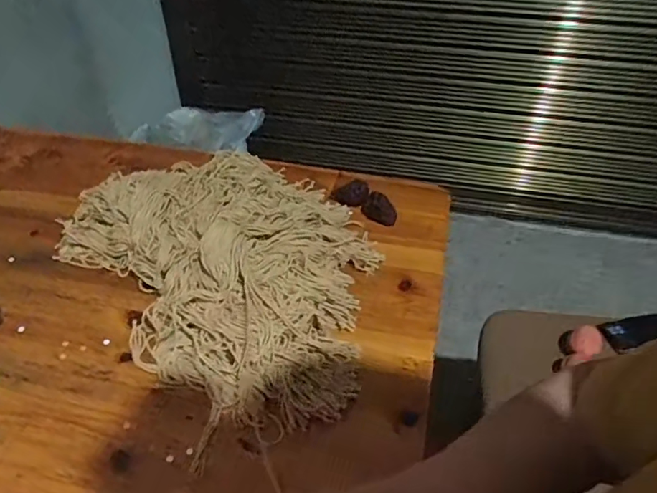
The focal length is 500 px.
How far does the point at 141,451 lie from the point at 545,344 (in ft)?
2.18

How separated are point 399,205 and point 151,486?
0.38 metres

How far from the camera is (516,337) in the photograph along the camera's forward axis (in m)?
0.83

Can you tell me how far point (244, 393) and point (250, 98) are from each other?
4.026ft

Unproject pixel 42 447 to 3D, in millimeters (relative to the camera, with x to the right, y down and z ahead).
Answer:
(-219, 154, 382)

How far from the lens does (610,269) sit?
1.34 metres

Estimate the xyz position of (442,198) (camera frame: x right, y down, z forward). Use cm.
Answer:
(14.1, -5.9, 61.9)

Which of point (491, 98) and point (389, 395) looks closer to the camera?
point (491, 98)

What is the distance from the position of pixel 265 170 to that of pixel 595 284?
3.560 ft

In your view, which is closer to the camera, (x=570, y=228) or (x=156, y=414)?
(x=156, y=414)

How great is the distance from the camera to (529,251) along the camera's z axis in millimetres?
1415

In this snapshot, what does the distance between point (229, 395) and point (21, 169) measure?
1.552ft

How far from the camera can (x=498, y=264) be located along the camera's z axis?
135.1 centimetres

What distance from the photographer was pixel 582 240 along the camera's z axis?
144.2 centimetres

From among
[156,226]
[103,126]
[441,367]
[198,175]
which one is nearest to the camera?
[156,226]

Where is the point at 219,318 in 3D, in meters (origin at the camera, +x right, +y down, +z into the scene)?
(-0.094, 0.062, 0.427)

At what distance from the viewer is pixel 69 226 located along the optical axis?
1.749ft

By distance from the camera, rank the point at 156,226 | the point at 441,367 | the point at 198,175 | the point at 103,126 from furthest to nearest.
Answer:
the point at 103,126
the point at 441,367
the point at 198,175
the point at 156,226

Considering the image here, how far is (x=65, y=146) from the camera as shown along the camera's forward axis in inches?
26.82

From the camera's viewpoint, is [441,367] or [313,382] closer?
[313,382]

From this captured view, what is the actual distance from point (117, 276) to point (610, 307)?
1.25 metres

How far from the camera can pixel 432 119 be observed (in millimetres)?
426

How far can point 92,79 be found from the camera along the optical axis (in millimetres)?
1299
